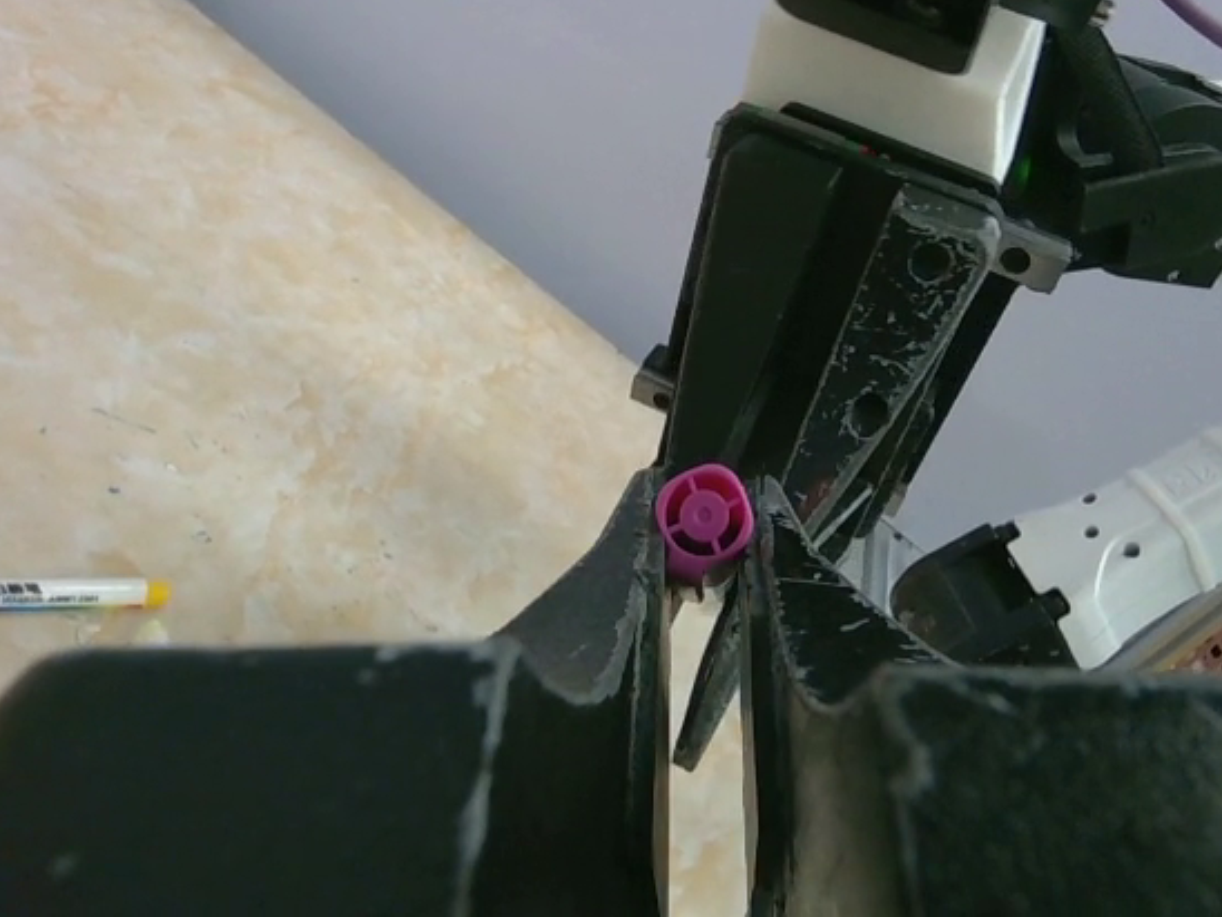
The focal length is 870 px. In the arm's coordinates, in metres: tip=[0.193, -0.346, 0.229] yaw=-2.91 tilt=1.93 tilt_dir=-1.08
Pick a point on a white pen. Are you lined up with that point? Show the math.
White pen: pixel (3, 594)
Spot straight below the gripper: below the image
Error right in the image ≈ -0.132 m
Error up in the image ≈ 0.086 m
Image right, in the arm's axes = (cos(yaw), sin(yaw)) = (cos(-2.91), sin(-2.91)) = (-0.973, -0.230)
Image up, in the arm's axes = (-sin(yaw), cos(yaw)) = (0.230, -0.973)
Move = error right × image right + error up × image up = -0.132 × (-0.973, -0.230) + 0.086 × (0.230, -0.973) = (0.148, -0.053) m
Goal = tip + move = (0.193, -0.346) + (0.148, -0.053) = (0.341, -0.399) m
Distance to move = √(0.148² + (-0.053)²) = 0.157 m
Lined up (within 0.02 m)? 0.157 ≥ 0.02, so no
